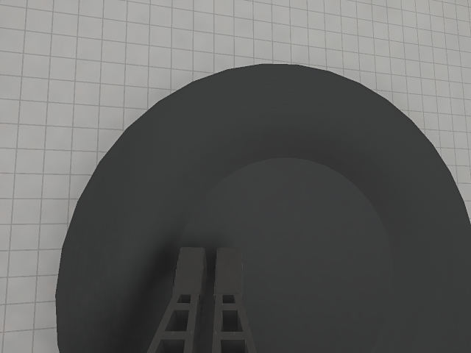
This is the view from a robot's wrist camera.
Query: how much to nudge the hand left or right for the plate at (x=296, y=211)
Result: right 3.6 centimetres
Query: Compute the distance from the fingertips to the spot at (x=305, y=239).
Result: 4.5 centimetres
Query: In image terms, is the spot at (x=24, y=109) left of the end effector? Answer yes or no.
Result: yes
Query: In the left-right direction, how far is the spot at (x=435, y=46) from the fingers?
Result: right 11.9 centimetres
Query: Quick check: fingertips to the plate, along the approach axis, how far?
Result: 2.6 centimetres
